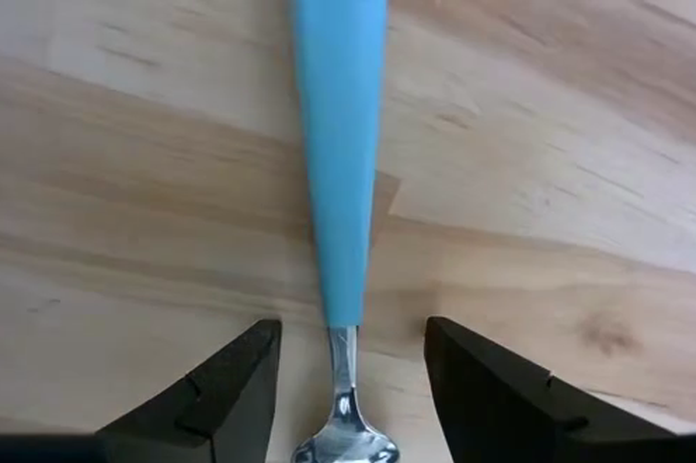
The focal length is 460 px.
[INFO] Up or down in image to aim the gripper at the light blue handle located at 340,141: up
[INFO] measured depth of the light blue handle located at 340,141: 77 mm
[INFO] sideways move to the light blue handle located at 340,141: left: 5 mm
